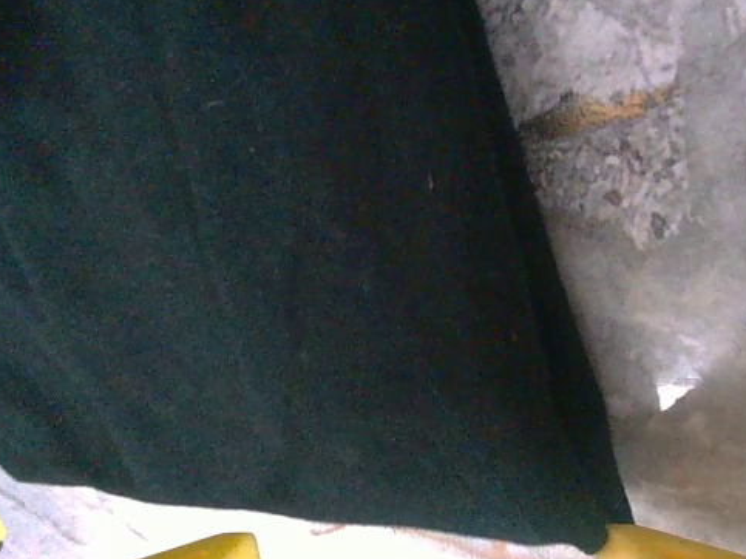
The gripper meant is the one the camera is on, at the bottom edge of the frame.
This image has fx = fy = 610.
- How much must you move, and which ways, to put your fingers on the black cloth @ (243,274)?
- 1.3 inches to the left, 1.4 inches up, 1.3 inches forward
